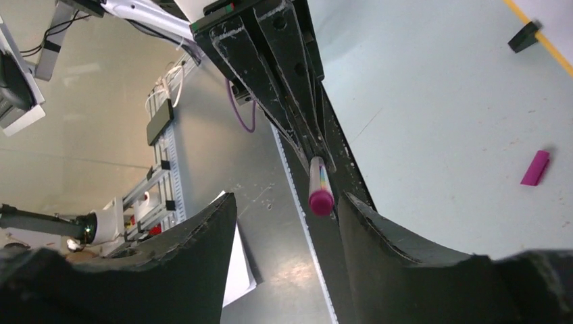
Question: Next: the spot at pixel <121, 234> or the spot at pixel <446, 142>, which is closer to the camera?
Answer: The spot at pixel <446, 142>.

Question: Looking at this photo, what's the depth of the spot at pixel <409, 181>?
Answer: 40.6 cm.

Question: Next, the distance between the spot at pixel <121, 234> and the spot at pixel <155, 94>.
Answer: 45.3 cm.

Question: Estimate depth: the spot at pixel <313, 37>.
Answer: 21.3 cm.

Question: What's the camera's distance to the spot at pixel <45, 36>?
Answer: 63.8 cm.

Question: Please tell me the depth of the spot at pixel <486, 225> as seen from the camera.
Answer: 34.3 cm.

